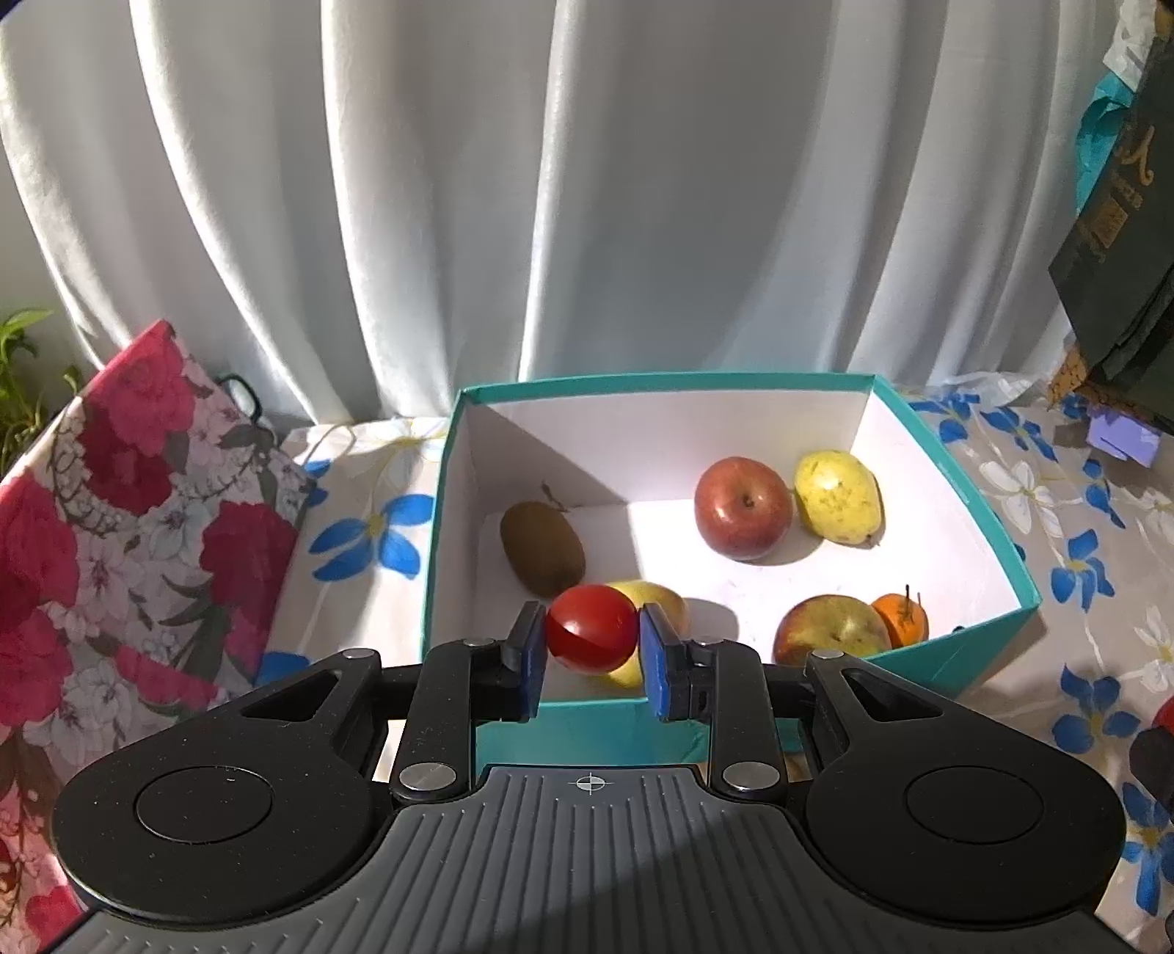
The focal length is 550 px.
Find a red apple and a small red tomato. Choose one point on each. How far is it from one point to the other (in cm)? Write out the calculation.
Red apple: at (743, 508), depth ≈ 33.4 cm
Small red tomato: at (593, 624), depth ≈ 13.5 cm
Difference across the image ≈ 9.8 cm
Depth difference = 33.4 − 13.5 = 19.9 cm
Total distance = √(difference across the image² + depth difference²) = √(9.8² + 19.9²) = 22.2 cm
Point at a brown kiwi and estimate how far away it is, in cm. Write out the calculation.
Pixel: (544, 551)
Edges: (510, 563), (573, 529)
Size in the image = √((573 − 510)² + (563 − 529)²) = 72 px
Physical size ≈ 4.4 cm
Distance = focal length × physical size / size in the image = 550 × 4.4 / 72 = 33.6 cm
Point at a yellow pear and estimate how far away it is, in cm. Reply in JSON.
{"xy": [837, 492], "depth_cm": 34.0}
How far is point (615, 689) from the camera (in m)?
0.284
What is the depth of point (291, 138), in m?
0.314
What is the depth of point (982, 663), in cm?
22.3
